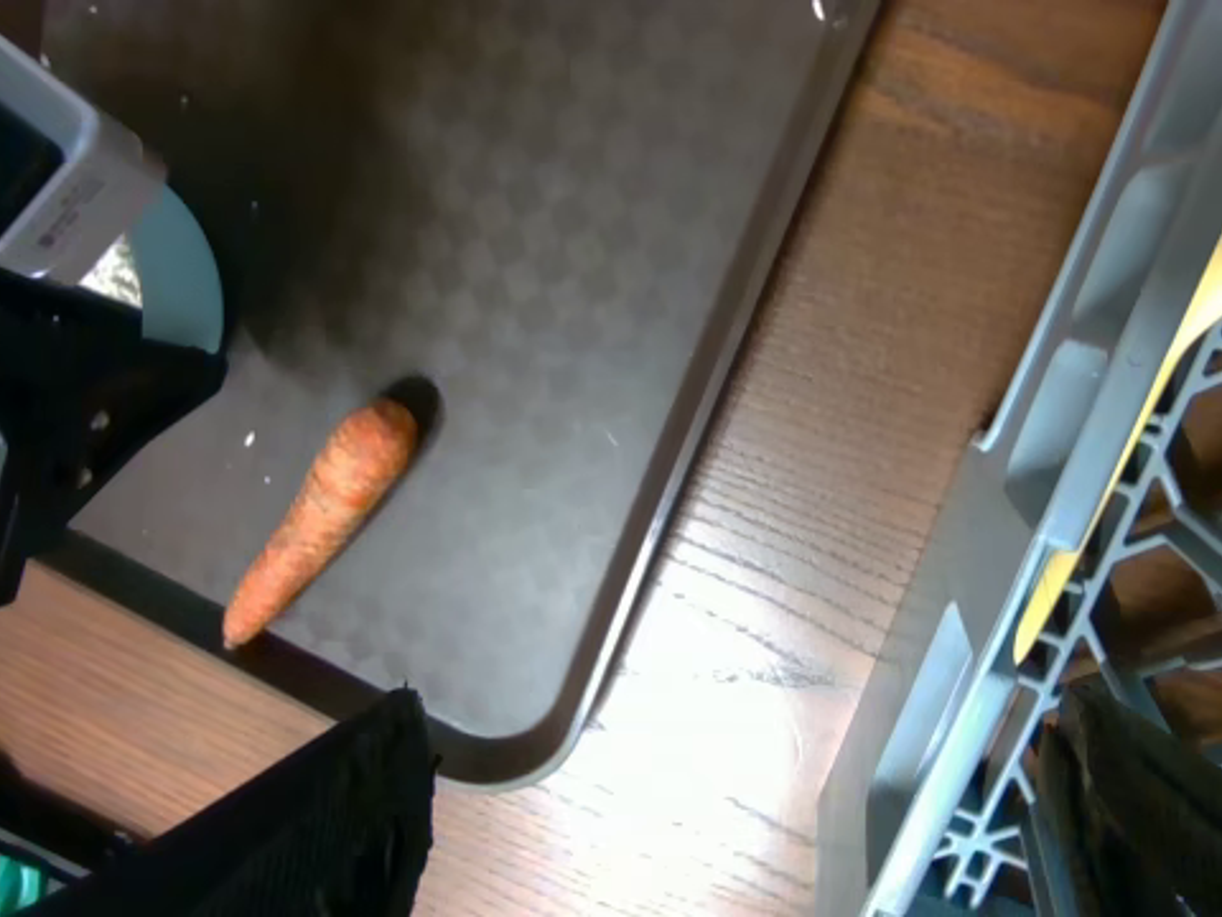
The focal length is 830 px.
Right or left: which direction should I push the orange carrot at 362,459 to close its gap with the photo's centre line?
right

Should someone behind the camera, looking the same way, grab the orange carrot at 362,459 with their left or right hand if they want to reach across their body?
right

